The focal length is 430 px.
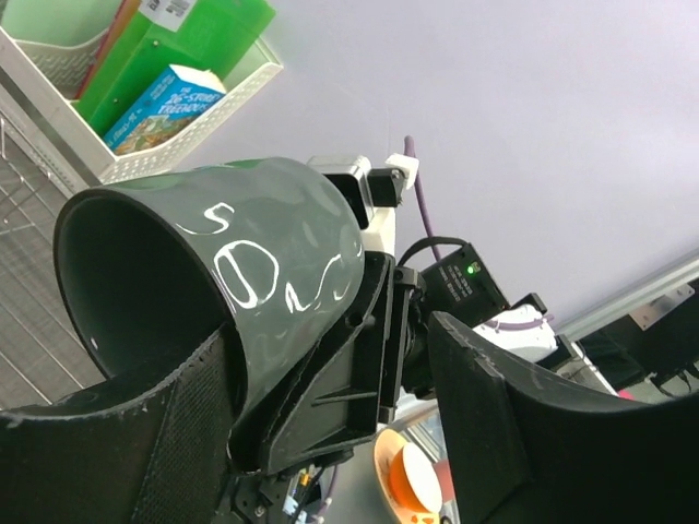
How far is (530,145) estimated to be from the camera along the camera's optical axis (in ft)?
2.226

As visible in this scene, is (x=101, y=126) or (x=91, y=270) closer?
(x=91, y=270)

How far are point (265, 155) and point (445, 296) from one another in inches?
20.75

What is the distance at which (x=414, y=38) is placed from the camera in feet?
2.141

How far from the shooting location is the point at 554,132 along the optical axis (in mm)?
668

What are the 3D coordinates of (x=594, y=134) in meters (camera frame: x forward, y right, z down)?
(0.662, 0.380, -0.202)

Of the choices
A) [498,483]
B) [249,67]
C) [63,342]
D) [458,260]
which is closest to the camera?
[498,483]

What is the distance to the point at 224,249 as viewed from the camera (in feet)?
0.381

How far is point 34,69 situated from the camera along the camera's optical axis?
475mm

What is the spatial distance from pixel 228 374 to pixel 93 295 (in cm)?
5.9

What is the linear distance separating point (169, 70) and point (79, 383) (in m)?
0.358

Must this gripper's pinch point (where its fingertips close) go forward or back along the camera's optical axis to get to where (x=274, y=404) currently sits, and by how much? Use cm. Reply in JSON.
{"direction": "forward", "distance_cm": 3.2}

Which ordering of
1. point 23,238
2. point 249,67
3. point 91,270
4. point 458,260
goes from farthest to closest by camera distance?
1. point 249,67
2. point 23,238
3. point 458,260
4. point 91,270

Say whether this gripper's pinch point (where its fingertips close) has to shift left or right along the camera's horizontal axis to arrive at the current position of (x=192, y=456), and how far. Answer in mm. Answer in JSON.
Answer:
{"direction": "left", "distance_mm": 31}

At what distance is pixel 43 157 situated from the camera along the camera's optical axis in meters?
0.510

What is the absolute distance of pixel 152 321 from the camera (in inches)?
6.39

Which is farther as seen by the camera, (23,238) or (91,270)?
(23,238)

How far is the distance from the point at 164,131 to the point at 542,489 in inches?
24.67

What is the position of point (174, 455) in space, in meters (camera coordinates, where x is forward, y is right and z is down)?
(0.083, -0.035, 0.038)

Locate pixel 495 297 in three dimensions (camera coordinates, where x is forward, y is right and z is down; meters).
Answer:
(0.293, 0.099, 0.023)

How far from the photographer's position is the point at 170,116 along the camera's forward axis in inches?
22.14

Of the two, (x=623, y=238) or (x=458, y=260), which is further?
(x=623, y=238)

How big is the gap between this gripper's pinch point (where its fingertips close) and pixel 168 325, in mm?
70

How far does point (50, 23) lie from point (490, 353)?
685 millimetres

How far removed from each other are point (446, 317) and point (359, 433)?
0.116 meters

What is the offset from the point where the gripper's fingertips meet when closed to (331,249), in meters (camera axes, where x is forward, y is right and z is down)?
(0.000, -0.003, -0.023)

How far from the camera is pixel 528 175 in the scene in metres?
0.693
